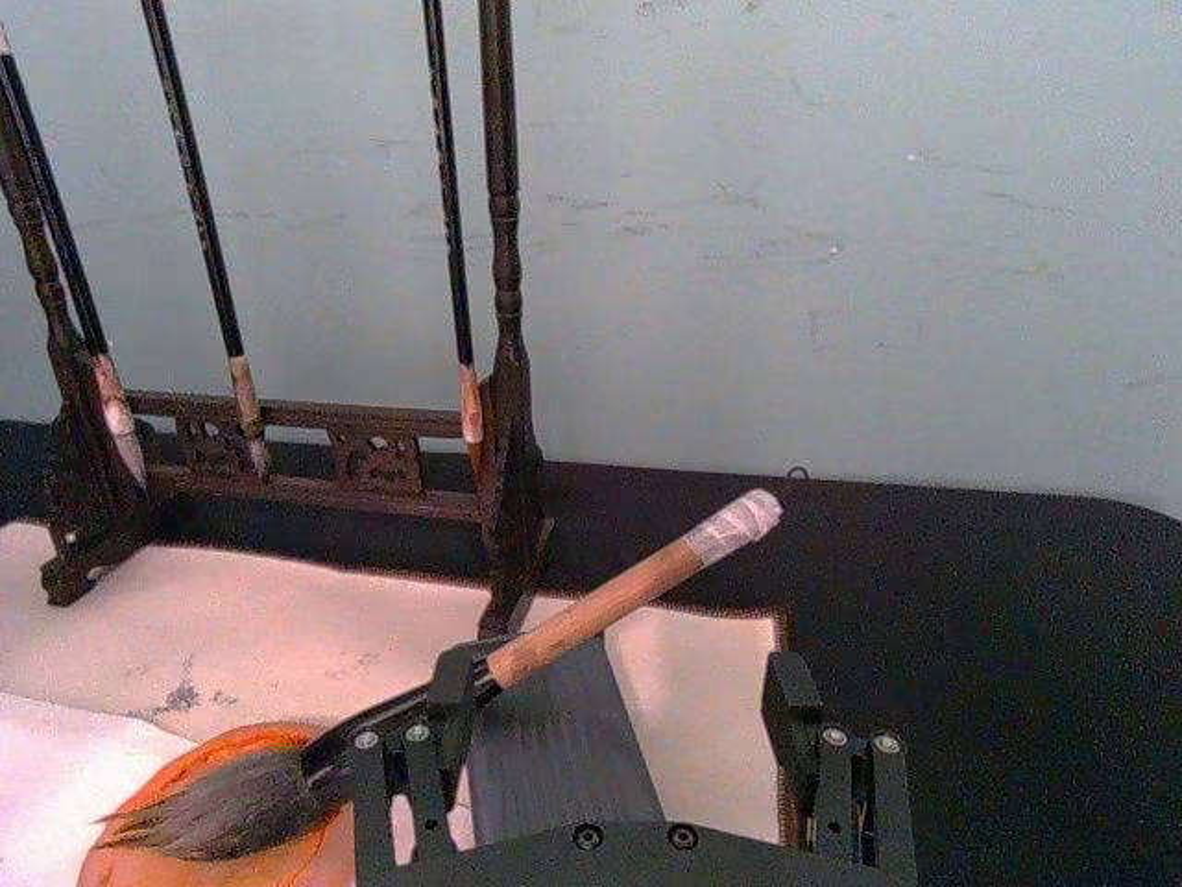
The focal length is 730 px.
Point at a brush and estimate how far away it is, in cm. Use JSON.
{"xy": [265, 799], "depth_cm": 23.7}
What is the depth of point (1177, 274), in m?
0.401
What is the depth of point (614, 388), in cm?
50.5
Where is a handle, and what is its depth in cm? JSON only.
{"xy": [748, 518], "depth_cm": 24.9}
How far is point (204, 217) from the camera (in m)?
0.321
